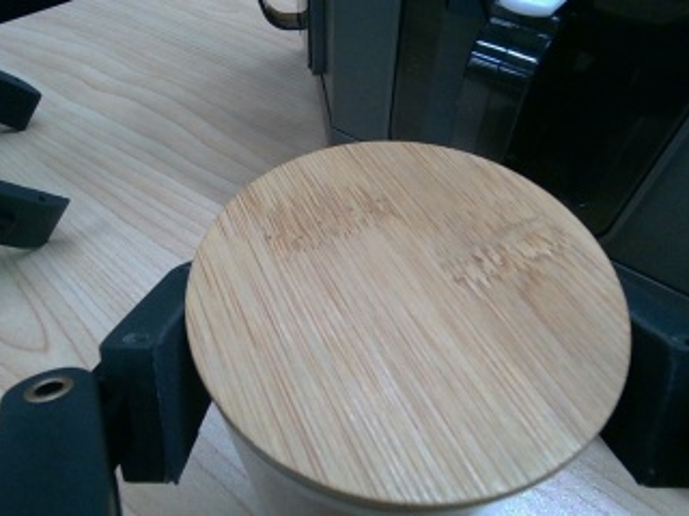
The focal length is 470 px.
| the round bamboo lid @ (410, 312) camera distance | 2.3 in. |
